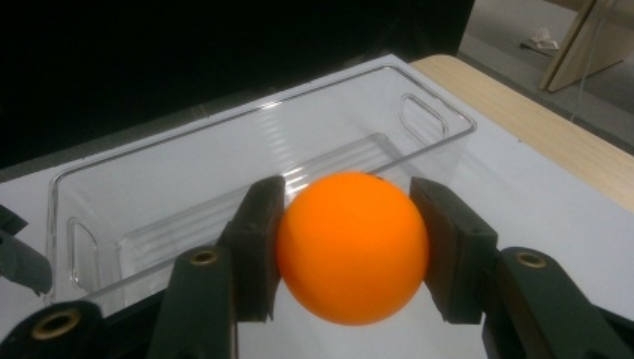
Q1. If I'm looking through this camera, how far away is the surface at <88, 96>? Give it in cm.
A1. Approximately 111.9 cm.

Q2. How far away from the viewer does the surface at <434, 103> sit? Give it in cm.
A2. The depth is 24.6 cm.

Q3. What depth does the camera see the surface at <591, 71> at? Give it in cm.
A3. The camera is 156.5 cm from the surface at <591, 71>.

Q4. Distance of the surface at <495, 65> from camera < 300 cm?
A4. Yes.

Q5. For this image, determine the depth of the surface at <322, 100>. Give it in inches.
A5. I'd say 10.3 in.

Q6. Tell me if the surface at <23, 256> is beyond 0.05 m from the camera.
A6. Yes.

